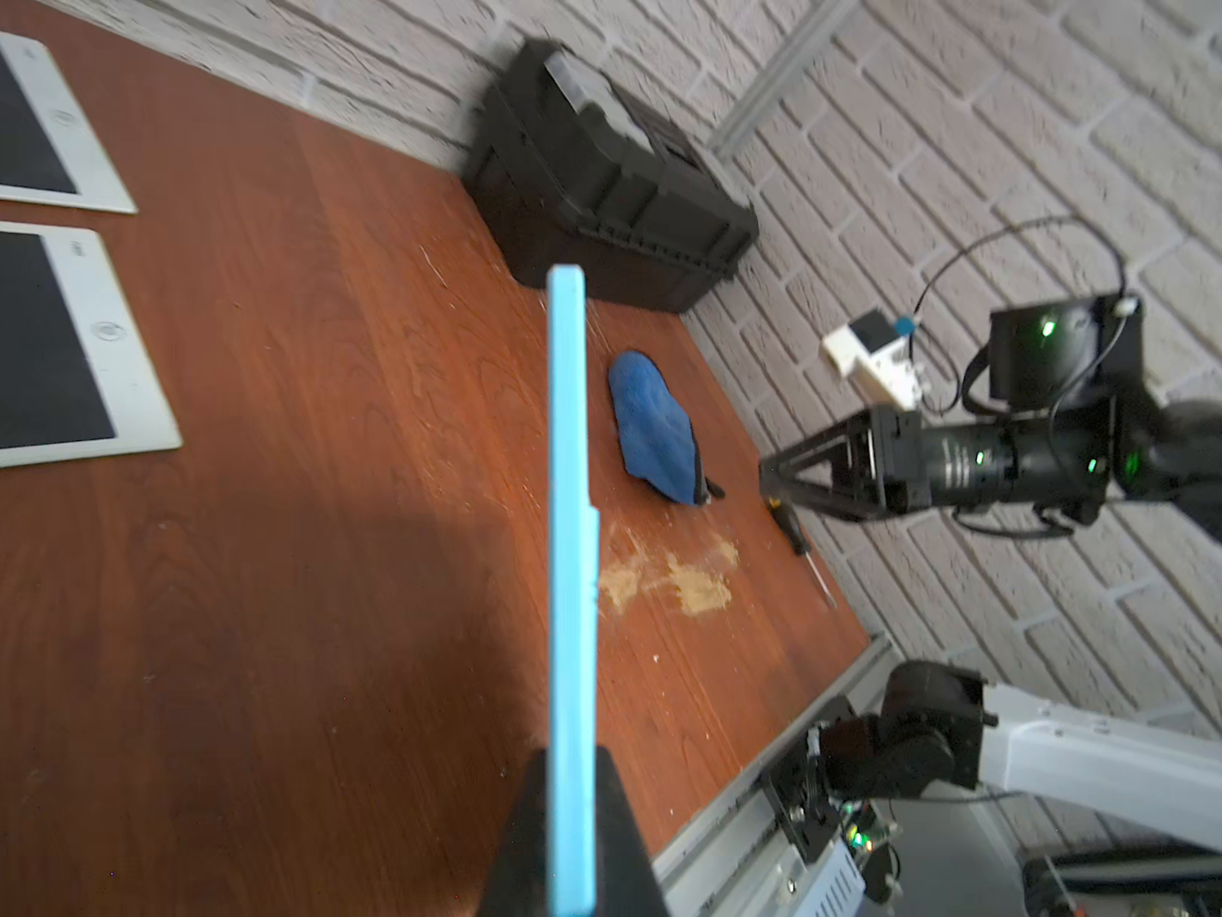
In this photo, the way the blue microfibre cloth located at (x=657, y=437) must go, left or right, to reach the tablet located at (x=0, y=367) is left.
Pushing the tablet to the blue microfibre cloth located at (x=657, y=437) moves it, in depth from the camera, farther
